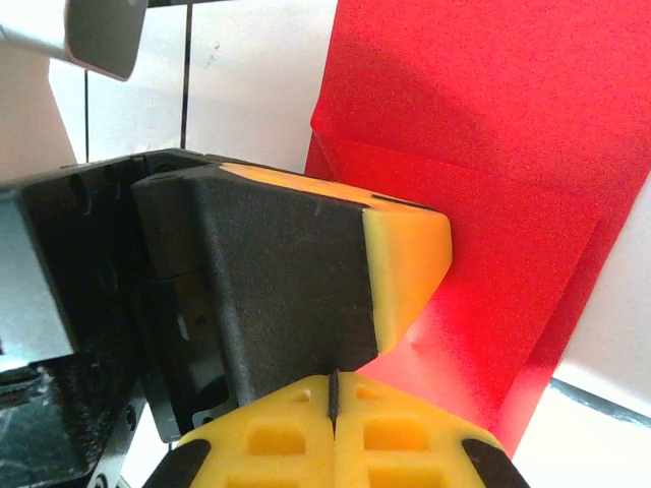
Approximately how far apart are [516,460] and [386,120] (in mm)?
106

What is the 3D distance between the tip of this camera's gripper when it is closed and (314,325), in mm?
19

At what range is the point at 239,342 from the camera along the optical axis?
8.4cm

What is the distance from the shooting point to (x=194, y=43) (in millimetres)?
171

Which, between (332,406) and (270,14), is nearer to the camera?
(332,406)

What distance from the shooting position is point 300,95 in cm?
14.1

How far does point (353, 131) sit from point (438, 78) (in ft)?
0.102

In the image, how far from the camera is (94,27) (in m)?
0.079

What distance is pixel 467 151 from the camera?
0.110 meters

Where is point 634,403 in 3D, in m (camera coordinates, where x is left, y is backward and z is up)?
(-0.074, -0.095, -0.037)

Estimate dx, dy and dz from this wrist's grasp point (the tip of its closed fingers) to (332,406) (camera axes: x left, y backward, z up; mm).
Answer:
(1, 19, 5)

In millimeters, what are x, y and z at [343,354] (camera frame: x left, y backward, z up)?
(-4, -90, -24)

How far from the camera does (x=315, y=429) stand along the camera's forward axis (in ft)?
0.219

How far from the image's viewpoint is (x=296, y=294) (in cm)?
8.4

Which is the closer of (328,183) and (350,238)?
(350,238)

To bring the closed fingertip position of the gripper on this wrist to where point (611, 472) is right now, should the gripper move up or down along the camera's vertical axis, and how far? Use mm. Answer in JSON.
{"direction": "down", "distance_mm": 22}

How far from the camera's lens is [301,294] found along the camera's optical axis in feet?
0.276

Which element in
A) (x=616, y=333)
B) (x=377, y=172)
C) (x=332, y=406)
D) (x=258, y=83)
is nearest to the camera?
(x=332, y=406)

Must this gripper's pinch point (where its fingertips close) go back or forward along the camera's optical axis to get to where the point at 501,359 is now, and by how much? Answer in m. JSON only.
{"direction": "forward", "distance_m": 0.019}

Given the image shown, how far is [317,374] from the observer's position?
9.0 cm

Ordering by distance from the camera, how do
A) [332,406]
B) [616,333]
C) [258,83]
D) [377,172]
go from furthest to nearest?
[258,83] > [377,172] > [616,333] > [332,406]

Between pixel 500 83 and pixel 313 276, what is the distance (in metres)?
0.070

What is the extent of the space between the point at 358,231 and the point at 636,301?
0.067 m

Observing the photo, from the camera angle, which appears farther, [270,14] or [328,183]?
[270,14]

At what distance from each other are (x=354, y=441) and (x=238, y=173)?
0.056 metres

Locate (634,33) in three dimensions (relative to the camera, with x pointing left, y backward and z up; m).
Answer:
(-0.066, -0.085, 0.046)
